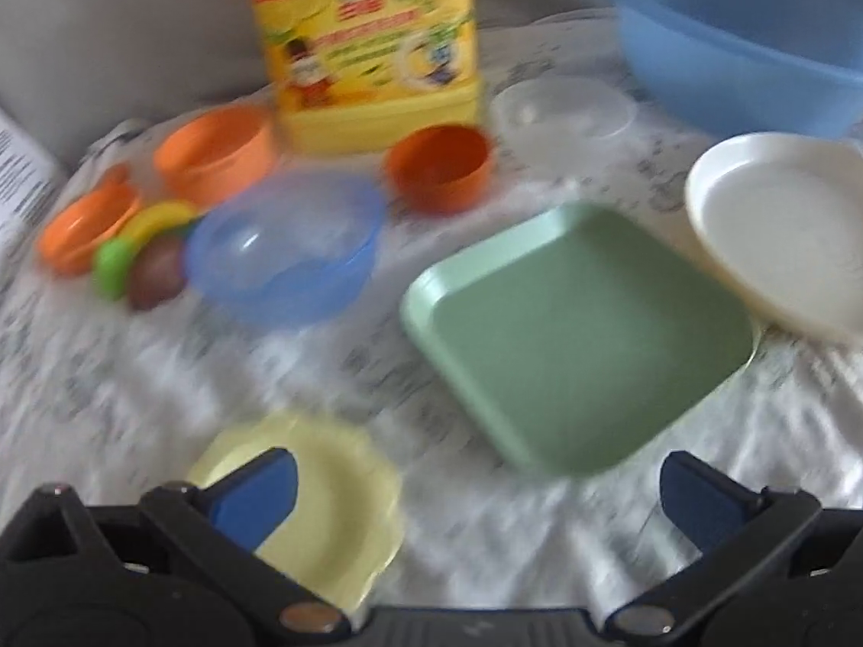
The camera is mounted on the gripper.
**Question:** If the orange cup were set centered on the green square plate at 582,334, would some of the green square plate at 582,334 still show around it when seen from above?
**Answer:** Yes

**Question:** If you spun the picture half a turn, which of the orange cup or the yellow detergent jug would sit lower in the frame?
**Answer:** The yellow detergent jug

